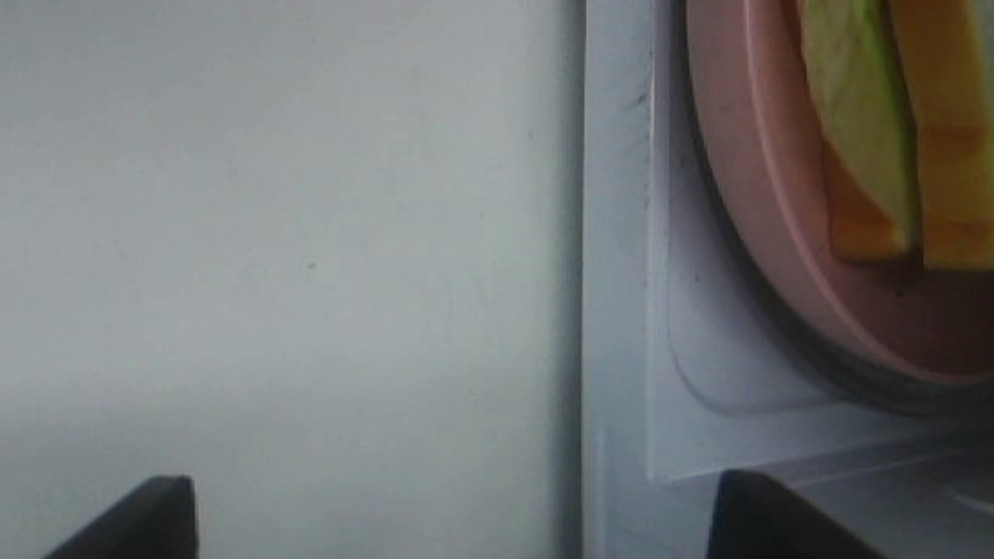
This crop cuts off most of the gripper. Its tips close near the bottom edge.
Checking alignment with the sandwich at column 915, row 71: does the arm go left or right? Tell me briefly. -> Right, I think.
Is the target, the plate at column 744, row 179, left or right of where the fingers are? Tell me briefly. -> Hmm, right.
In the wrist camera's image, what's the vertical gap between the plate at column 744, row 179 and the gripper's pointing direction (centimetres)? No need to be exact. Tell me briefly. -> A correction of 2 centimetres up.
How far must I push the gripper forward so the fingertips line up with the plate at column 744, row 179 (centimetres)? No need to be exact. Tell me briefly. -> The plate at column 744, row 179: 12 centimetres.
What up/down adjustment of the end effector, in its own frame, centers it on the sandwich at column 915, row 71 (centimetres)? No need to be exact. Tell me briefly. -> 4 centimetres up in the tool frame.
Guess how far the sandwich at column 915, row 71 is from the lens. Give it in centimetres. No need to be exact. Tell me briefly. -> Estimated at 24 centimetres.
